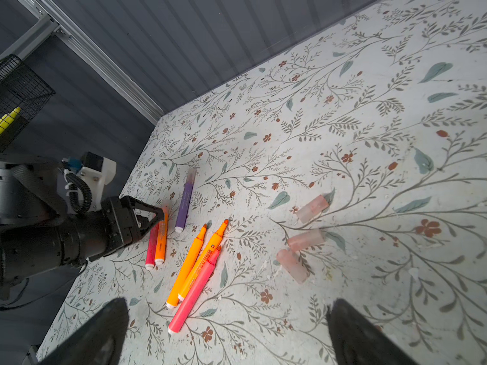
The horizontal offset in the image from the tool tip to the loose cap is 7.9 centimeters right.
Measured along the approach axis, the fingertips are short of the loose cap by 12.3 centimeters.
